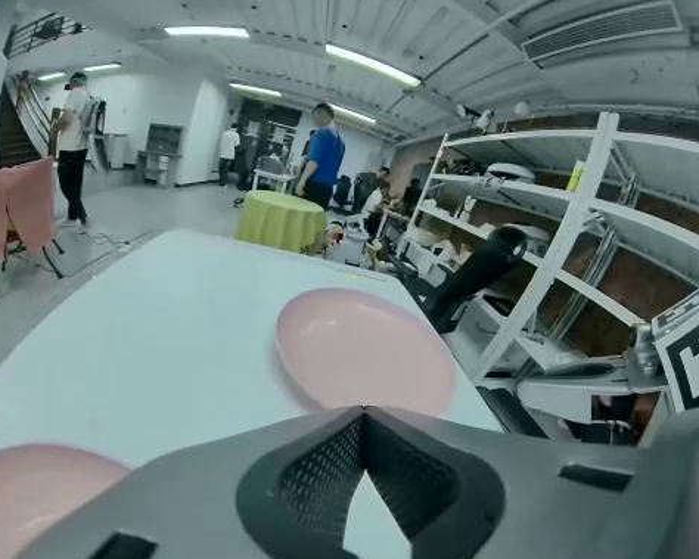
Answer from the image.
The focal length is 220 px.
the spot at (508, 407) or the person at (322, 157) nearer camera	spot at (508, 407)
shallower of the spot at (229, 311) and the spot at (379, 101)	spot at (229, 311)
depth to the spot at (543, 282) (cm)	97
the spot at (255, 180)-the spot at (241, 304) closer to camera	spot at (241, 304)
